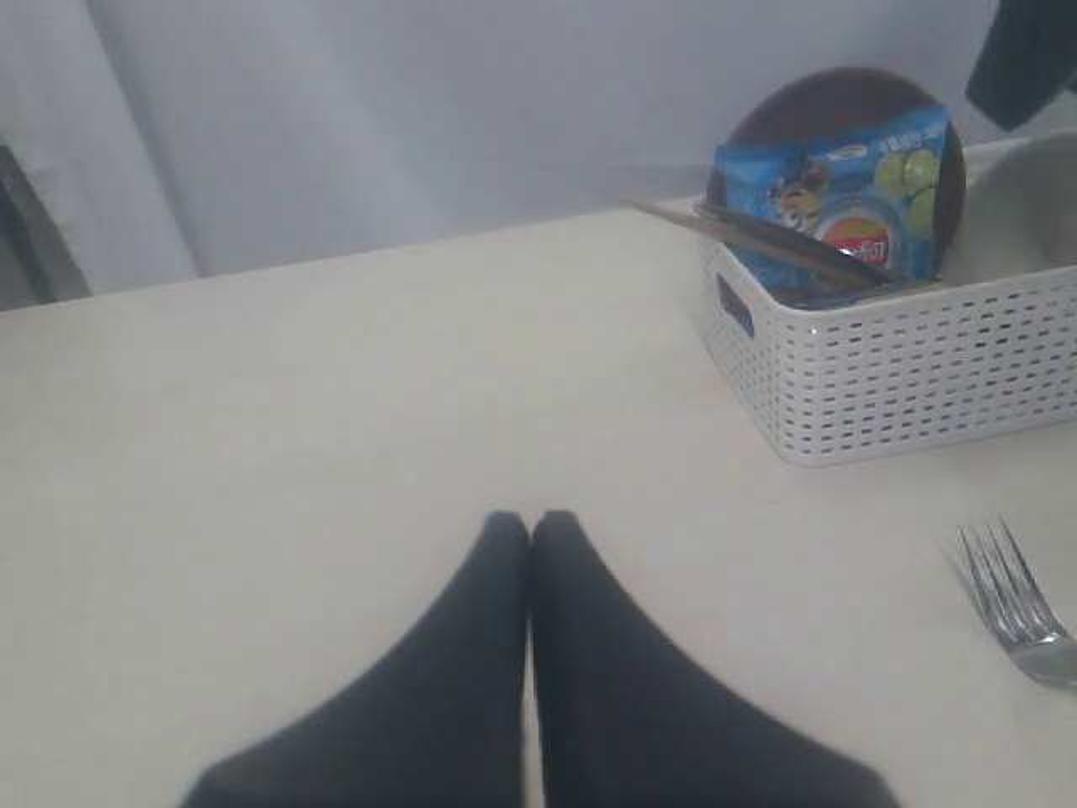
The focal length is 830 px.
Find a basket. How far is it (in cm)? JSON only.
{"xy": [966, 362], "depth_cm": 37.3}
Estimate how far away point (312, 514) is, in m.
0.413
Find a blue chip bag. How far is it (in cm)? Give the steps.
Location: (854, 189)
Endpoints: (723, 173), (934, 192)
Size in pixels = sqrt((934 - 723)**2 + (192 - 173)**2) = 212 px
True size ~ 10.4 cm
Depth = focal length * true size / size in pixels = 830 * 10.4 / 212 = 40.7 cm
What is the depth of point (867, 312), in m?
0.347
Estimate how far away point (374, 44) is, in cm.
74.5
